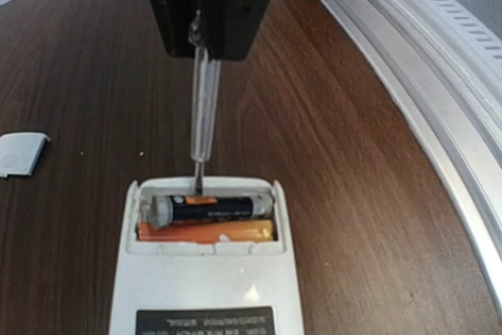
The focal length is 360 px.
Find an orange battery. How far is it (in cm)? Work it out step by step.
Position in the image: (259, 231)
Edges: (138, 233), (273, 231)
Apparent span = √((273 − 138)² + (233 − 231)²) = 135 px
True span ≈ 4.3 cm
Depth = focal length × true span / apparent span = 360 × 4.3 / 135 = 11.5 cm
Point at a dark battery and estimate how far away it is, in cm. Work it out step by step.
Position in the image: (167, 208)
Edges: (149, 212), (273, 202)
Apparent span = √((273 − 149)² + (212 − 202)²) = 124 px
True span ≈ 4.2 cm
Depth = focal length × true span / apparent span = 360 × 4.2 / 124 = 12.2 cm
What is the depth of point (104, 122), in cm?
23.0
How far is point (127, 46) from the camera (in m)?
0.286
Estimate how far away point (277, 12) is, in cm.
27.2
